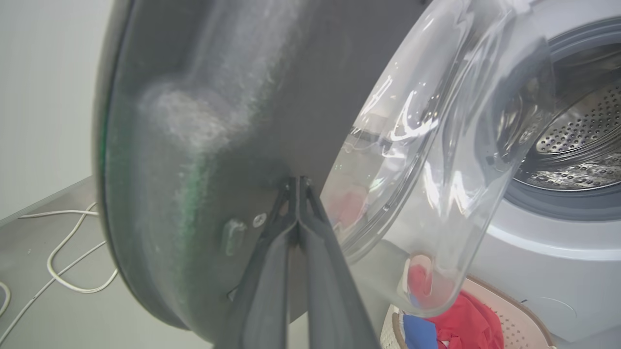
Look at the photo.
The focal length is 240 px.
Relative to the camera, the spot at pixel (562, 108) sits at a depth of 36 centimeters.
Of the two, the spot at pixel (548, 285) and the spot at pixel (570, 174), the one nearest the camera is the spot at pixel (570, 174).
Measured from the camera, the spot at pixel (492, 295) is 48 centimeters away.
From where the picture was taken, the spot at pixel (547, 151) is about 41 centimeters away.
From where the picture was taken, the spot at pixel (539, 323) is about 44 centimeters away.
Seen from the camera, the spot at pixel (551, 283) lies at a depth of 47 centimeters.
